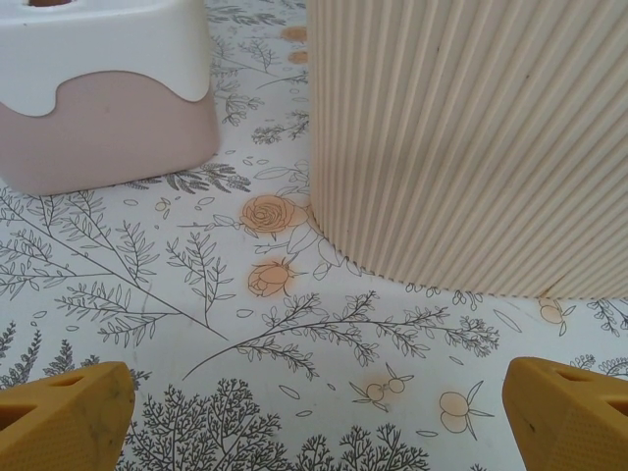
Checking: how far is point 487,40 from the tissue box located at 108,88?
~0.151 metres.
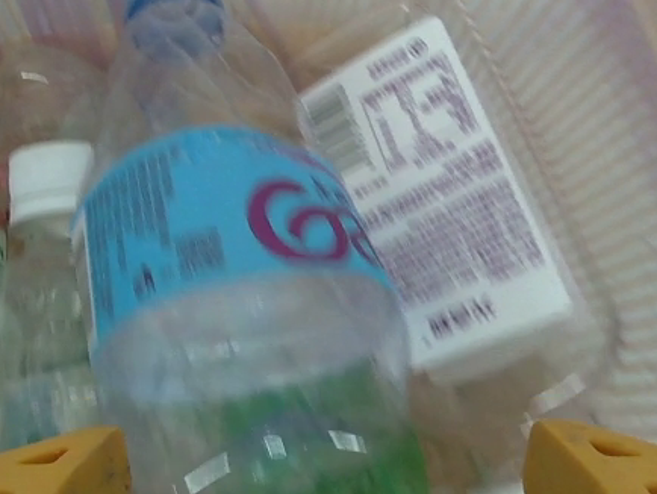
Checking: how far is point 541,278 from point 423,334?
~0.033 metres.
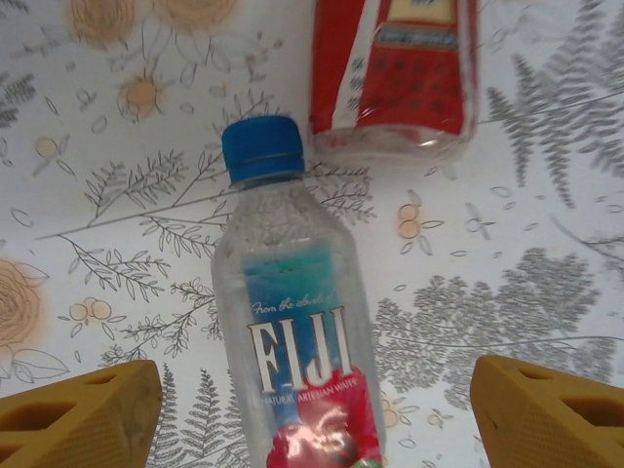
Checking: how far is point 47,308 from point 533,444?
~0.196 metres.
